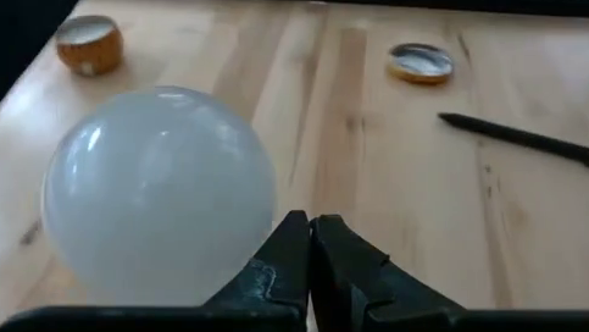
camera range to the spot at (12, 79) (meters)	0.11
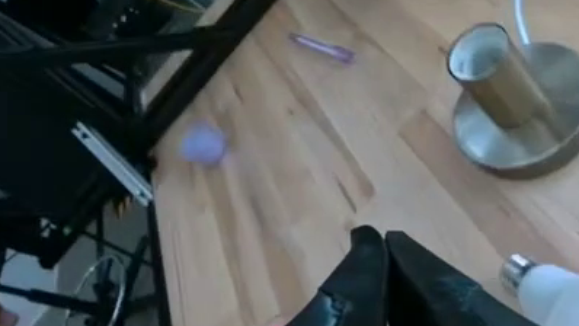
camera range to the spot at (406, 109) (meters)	0.40
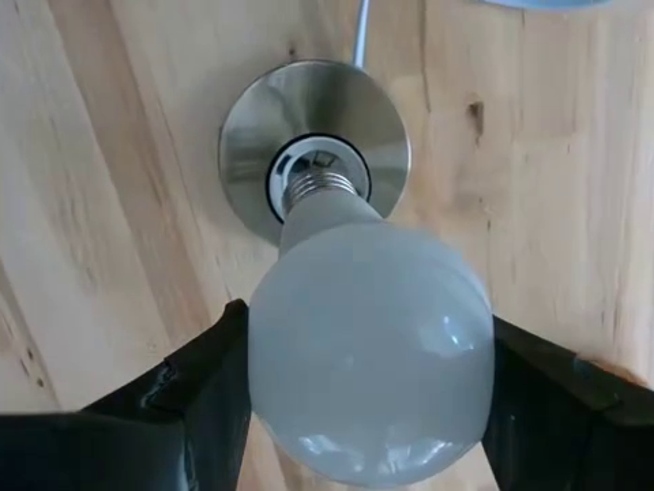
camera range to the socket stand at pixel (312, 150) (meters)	0.23
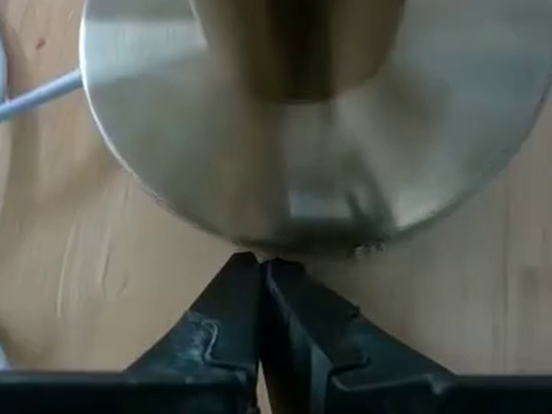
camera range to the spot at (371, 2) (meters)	0.08
